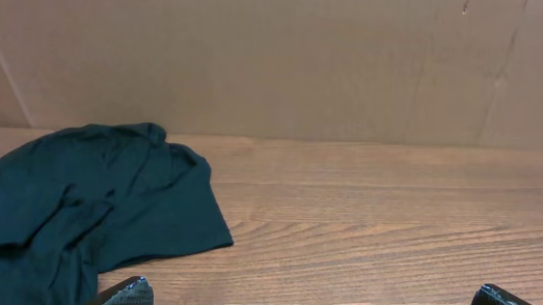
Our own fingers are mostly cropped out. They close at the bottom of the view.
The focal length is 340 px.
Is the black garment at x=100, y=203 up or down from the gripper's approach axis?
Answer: Down.
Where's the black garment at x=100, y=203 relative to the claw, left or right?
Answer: Left.
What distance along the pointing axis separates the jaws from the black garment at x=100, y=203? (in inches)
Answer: 10.0 inches.
